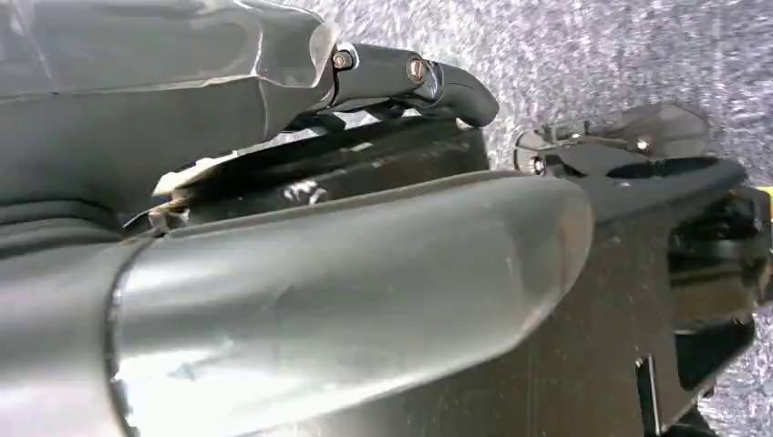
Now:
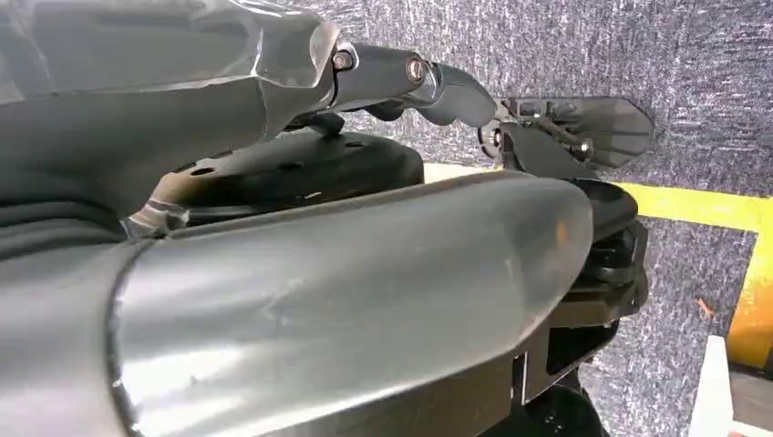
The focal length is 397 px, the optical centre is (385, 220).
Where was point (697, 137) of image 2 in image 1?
[765, 128]
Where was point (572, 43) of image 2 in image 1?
[598, 61]
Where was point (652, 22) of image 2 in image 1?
[680, 23]
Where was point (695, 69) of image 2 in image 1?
[742, 59]
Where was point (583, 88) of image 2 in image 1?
[620, 102]
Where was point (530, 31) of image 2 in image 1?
[552, 58]
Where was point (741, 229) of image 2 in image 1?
out of view
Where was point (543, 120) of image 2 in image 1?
[583, 138]
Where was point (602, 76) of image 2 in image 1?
[637, 86]
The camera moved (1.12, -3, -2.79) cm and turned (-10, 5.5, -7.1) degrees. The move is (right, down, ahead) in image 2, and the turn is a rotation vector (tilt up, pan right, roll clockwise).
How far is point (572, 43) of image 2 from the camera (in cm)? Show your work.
In image 1: (598, 61)
Lens distortion: small
Corrected for the turn = (598, 61) rotated by (10, -5.5, 7.1) degrees = (589, 12)
Parallax in y = 12 − 43 = -31 px
Pixels from centre = 12 − 220 = -208 px
Depth = (focal length × move down − pixels from centre × move ahead) / parallax = (397 × (-3) − (-208) × (-2.79)) / (-31) = (-1191 − 580.32) / (-31) = -1771.32 / (-31) = 57.1 cm
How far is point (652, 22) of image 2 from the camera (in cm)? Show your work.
In image 1: (680, 23)
Lens distortion: small
Corrected for the turn = (680, 23) rotated by (10, -5.5, 7.1) degrees = (676, -15)
Parallax in y = -15 − 22 = -37 px
Pixels from centre = -15 − 220 = -235 px
Depth = (focal length × move down − pixels from centre × move ahead) / parallax = (397 × (-3) − (-235) × (-2.79)) / (-37) = (-1191 − 655.65) / (-37) = -1846.65 / (-37) = 49.9 cm
